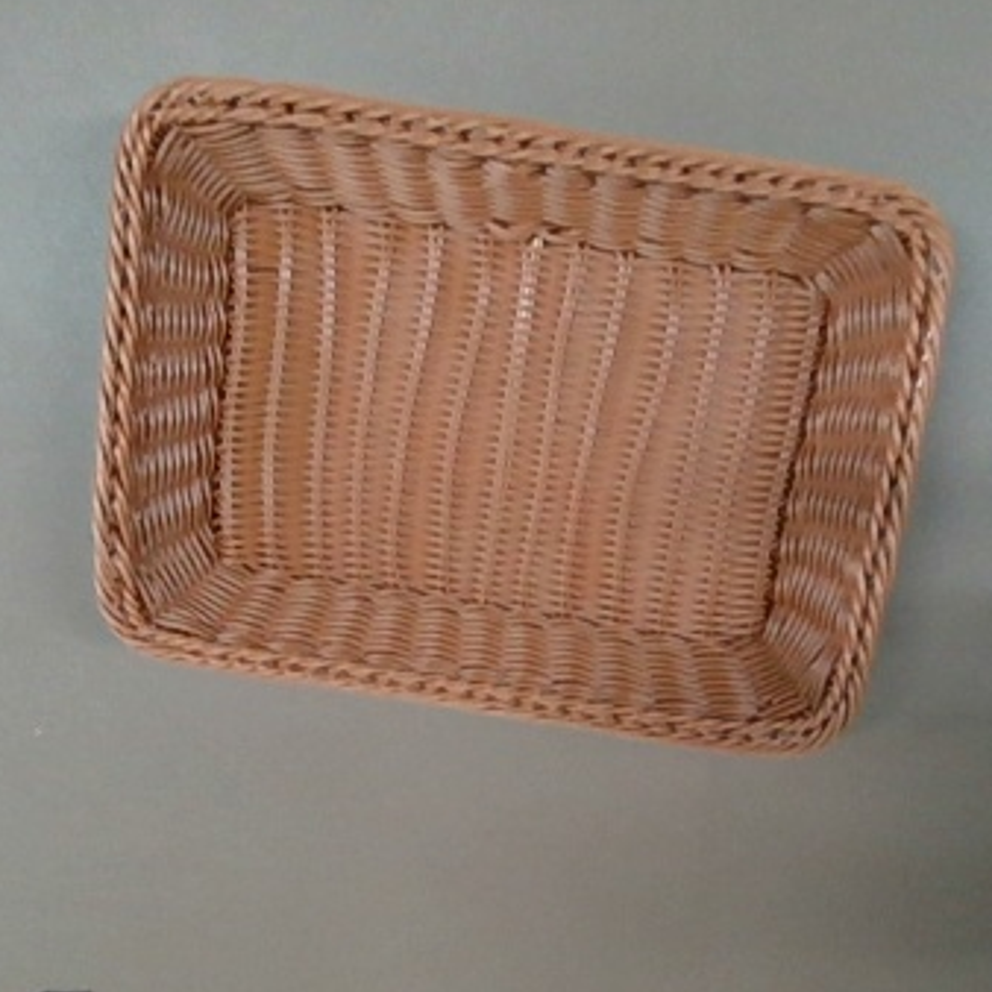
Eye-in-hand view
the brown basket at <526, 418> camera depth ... 0.535 m
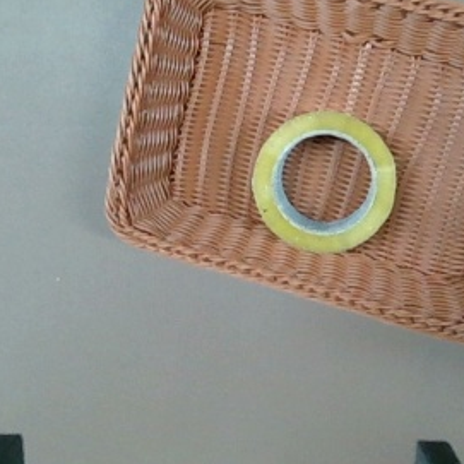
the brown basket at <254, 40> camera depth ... 0.564 m
